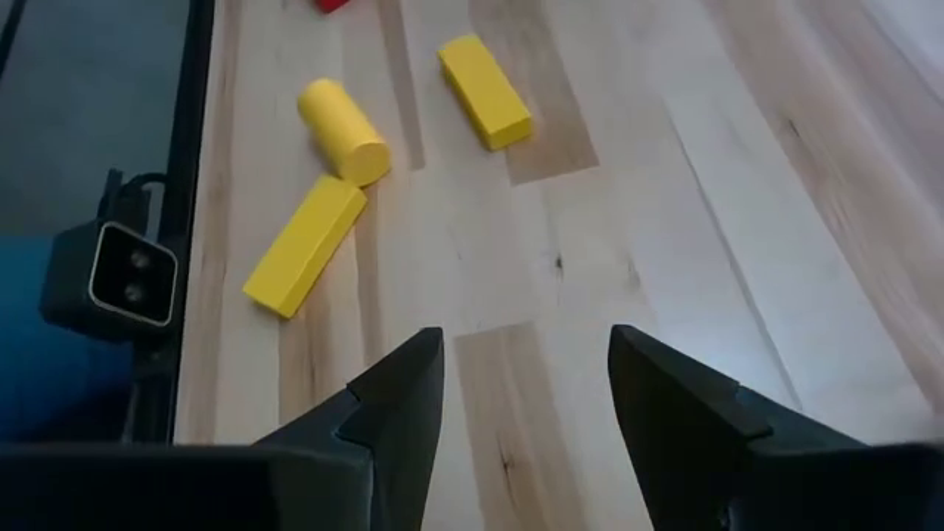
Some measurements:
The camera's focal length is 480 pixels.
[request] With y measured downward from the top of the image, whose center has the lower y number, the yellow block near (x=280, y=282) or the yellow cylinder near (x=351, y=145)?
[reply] the yellow cylinder
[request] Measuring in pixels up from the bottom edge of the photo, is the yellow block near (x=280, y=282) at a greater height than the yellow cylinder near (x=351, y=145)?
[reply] no
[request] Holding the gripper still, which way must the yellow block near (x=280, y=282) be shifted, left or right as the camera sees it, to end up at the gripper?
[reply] right
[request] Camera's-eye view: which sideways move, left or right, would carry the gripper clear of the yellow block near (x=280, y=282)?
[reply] right
